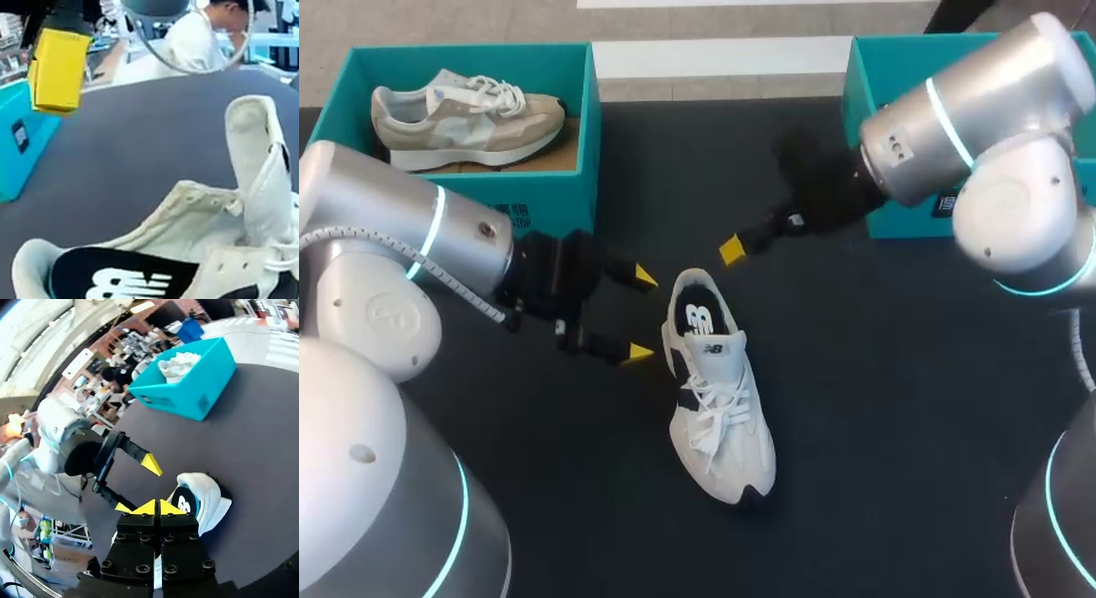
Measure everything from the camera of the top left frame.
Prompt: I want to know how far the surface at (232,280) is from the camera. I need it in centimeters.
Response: 13.2 centimeters

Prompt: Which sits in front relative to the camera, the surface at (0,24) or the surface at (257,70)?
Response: The surface at (257,70)

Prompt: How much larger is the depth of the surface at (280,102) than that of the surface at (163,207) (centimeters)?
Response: 47.0 centimeters

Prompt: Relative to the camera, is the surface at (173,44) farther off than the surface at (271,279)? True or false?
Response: True

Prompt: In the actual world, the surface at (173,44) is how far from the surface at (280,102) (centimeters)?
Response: 60.0 centimeters

